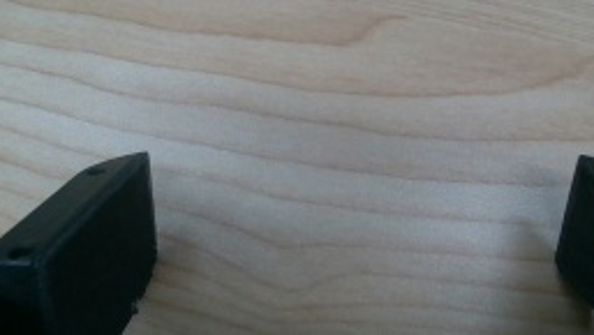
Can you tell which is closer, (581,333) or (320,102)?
(581,333)

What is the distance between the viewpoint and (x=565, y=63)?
12.2 cm

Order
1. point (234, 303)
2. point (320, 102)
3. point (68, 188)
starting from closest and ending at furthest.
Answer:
point (68, 188) < point (234, 303) < point (320, 102)

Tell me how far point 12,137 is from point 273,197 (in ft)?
0.205

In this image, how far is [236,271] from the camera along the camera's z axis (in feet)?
0.332

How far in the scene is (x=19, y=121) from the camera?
11.8 cm

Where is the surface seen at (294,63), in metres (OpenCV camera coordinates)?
(-0.001, -0.026, 0.124)

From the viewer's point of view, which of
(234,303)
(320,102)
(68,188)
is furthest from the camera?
(320,102)

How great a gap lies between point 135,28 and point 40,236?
0.262 ft

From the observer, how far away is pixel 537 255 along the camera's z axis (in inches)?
3.99

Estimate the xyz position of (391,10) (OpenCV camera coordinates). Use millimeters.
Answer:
(25, -41, 131)

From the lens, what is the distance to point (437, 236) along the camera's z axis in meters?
0.103

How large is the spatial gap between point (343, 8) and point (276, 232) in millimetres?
64

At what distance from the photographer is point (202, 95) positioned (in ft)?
0.394

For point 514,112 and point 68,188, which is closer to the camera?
point 68,188

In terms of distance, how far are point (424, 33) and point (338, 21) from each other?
0.022 meters

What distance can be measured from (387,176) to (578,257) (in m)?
0.040

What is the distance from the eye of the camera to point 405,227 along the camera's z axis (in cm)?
10.4

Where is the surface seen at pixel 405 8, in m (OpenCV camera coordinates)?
(0.029, -0.042, 0.131)

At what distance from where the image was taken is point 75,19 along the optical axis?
0.132 meters

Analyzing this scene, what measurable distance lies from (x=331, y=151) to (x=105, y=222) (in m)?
0.054

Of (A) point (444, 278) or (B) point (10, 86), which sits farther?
(B) point (10, 86)

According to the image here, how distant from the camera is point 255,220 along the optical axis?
0.348ft
